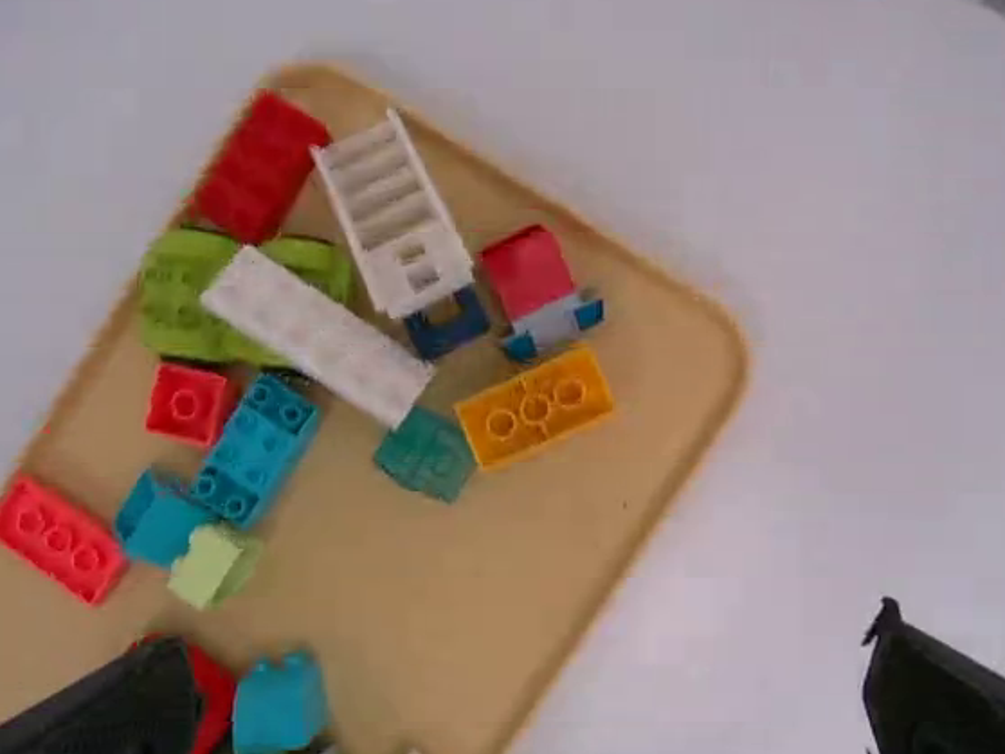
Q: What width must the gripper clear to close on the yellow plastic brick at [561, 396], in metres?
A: About 0.032 metres.
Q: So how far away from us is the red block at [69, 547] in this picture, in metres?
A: About 0.325 metres.
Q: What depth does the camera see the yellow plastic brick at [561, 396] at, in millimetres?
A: About 303 millimetres.
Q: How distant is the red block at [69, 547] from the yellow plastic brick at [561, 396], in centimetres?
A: About 24.0 centimetres.
